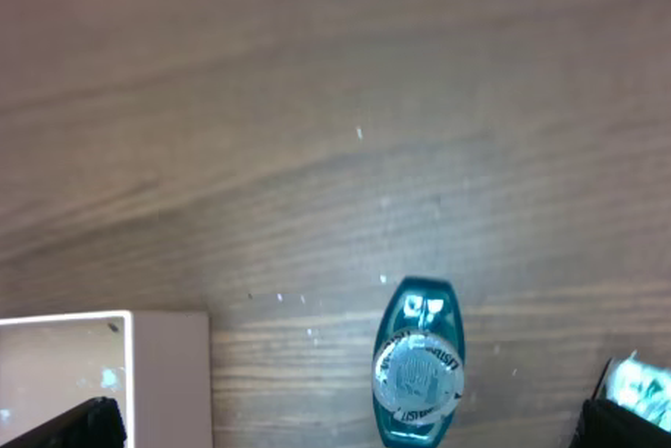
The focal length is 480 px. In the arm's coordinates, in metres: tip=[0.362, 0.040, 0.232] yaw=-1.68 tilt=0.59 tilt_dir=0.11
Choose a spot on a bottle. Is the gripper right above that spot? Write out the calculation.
Bottle: at (420, 338)
Going straight down, the gripper lands at: (370, 382)
Error right in the image ≈ 0.017 m
Error up in the image ≈ 0.015 m
Image right, in the arm's axes = (cos(yaw), sin(yaw)) = (cos(-1.68), sin(-1.68)) = (-0.109, -0.994)
Image up, in the arm's axes = (-sin(yaw), cos(yaw)) = (0.994, -0.109)
Move = error right * image right + error up * image up = 0.017 * (-0.109, -0.994) + 0.015 * (0.994, -0.109) = (0.013, -0.019) m
Goal = tip + move = (0.362, 0.040) + (0.013, -0.019) = (0.375, 0.021) m
Distance to move = sqrt(0.013^2 + (-0.019)^2) = 0.023 m
Lined up (within 0.02 m)? 0.023 >= 0.02, so no
